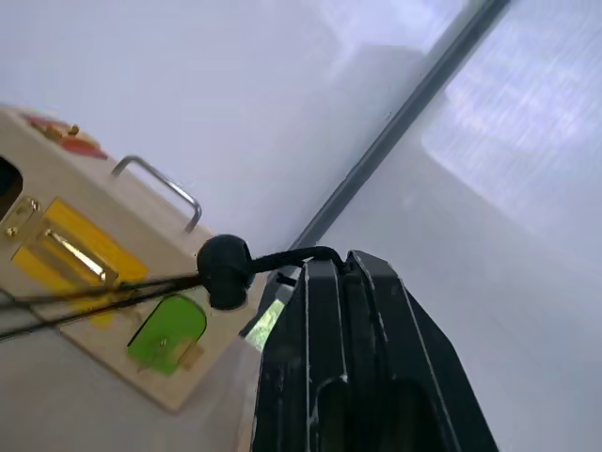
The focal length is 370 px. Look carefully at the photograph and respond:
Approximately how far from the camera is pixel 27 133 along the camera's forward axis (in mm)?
315

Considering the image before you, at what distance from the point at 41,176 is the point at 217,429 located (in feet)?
0.962

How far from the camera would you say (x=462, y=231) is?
0.653m

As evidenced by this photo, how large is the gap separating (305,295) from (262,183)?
24.22 inches

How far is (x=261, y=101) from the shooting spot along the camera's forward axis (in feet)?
2.104

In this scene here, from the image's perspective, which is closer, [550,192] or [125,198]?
[125,198]

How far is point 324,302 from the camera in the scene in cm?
7.3

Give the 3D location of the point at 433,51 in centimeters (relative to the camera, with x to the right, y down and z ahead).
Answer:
(24.3, -31.0, 65.6)

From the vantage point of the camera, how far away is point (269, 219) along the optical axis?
0.701 m

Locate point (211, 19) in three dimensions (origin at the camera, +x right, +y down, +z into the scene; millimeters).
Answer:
(-145, -349, 624)

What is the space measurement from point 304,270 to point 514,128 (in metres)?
0.704

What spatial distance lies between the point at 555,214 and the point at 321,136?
430 millimetres

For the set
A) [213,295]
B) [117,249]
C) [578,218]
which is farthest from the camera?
[578,218]

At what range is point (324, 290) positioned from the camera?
0.077 meters

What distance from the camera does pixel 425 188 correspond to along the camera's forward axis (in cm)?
66.3

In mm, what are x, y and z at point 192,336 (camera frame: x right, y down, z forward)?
(-93, 99, 329)

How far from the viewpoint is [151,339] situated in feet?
1.079

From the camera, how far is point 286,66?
630mm

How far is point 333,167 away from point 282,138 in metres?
0.108

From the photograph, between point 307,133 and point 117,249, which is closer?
point 117,249

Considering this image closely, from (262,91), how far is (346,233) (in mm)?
289

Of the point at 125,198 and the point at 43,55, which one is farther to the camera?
the point at 43,55

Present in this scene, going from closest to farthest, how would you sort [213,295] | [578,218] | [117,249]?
[213,295], [117,249], [578,218]
